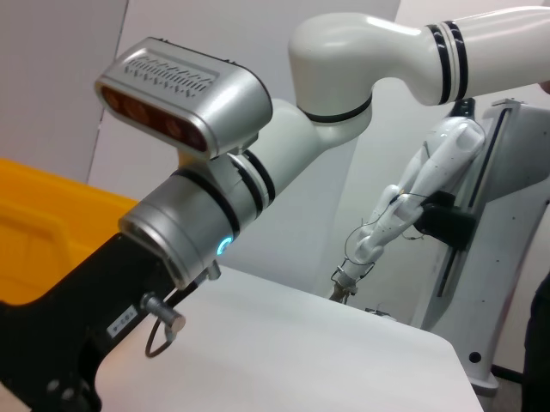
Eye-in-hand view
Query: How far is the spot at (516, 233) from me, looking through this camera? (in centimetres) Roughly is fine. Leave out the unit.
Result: 184
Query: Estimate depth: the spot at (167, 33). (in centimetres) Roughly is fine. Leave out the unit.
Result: 81
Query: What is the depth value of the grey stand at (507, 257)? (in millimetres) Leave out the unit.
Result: 1859
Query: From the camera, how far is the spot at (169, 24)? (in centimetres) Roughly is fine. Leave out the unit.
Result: 81
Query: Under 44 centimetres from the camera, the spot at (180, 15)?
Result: No.
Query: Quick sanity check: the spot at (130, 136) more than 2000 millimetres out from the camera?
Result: No.
